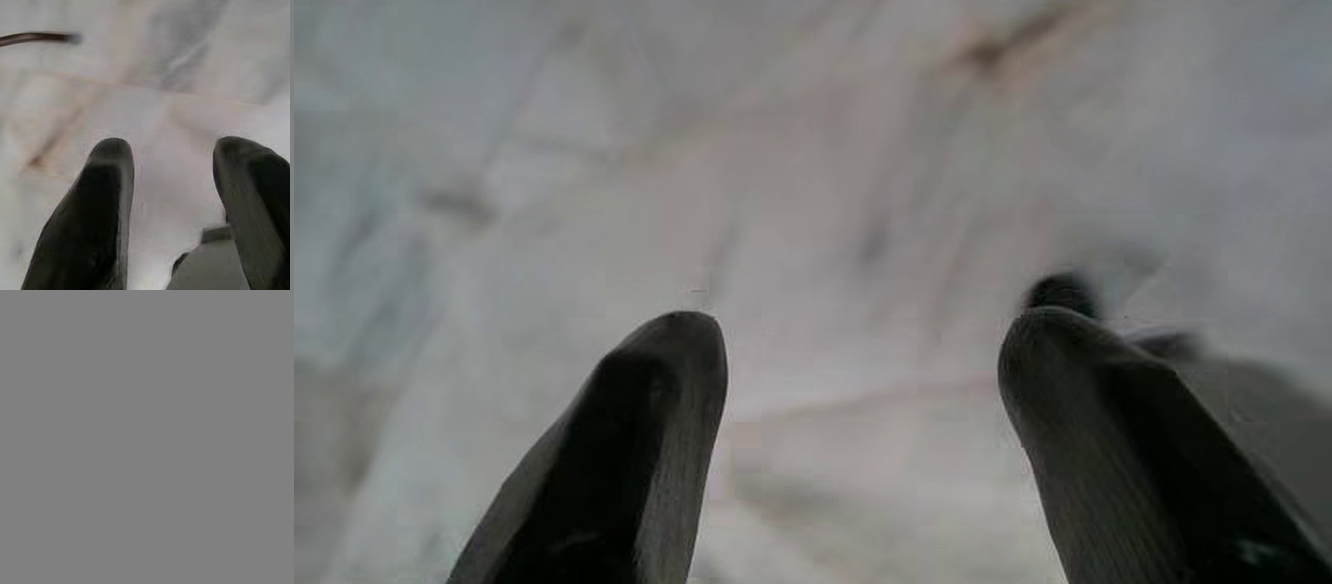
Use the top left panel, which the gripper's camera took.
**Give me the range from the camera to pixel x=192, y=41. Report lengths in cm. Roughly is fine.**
72

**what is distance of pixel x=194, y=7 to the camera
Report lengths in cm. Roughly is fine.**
75

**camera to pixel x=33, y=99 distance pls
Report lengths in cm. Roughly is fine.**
80

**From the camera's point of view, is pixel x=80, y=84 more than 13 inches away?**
Yes

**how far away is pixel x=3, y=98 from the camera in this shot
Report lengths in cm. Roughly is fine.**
83

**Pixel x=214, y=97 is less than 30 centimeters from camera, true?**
No

